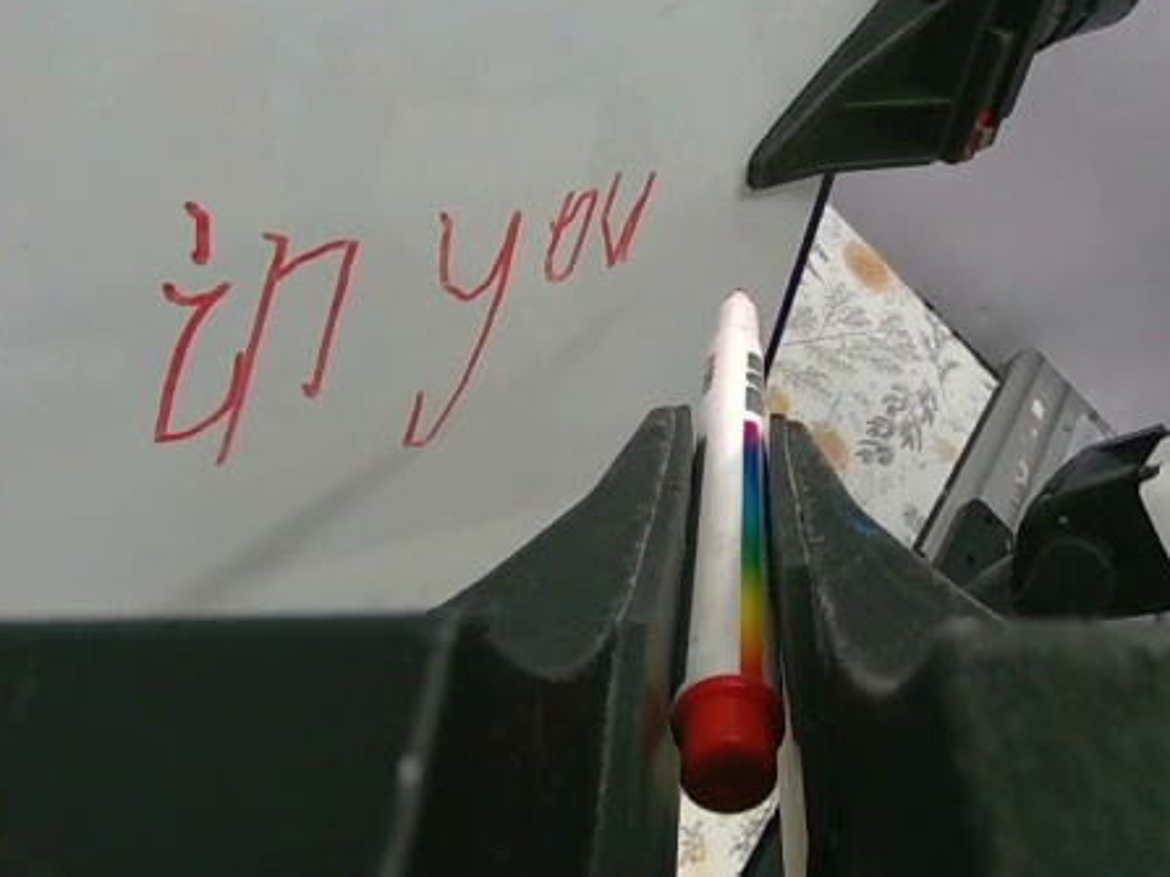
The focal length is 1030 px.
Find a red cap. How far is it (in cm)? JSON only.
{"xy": [728, 718], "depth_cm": 8.8}
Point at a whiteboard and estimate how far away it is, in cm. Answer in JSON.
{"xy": [375, 19], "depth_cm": 21.6}
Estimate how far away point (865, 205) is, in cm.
75.6
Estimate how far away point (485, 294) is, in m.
0.287
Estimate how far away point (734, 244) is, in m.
0.364
